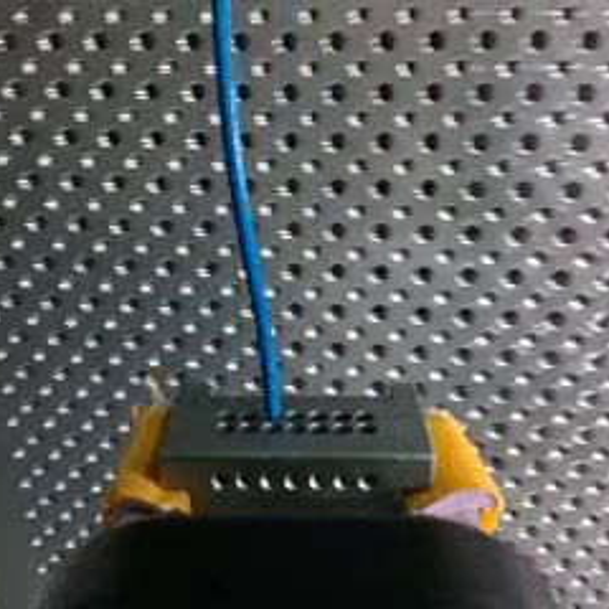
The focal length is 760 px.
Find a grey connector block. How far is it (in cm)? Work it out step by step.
Pixel: (328, 463)
Edge pixels: (161, 449), (430, 449)
Span in pixels = 430 − 161 = 269 px
Physical span ≈ 4.1 cm
Distance = focal length × physical span ÷ span in pixels = 760 × 4.1 ÷ 269 = 11.6 cm
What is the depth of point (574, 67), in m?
0.308
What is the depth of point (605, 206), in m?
0.329
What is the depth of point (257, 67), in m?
0.322
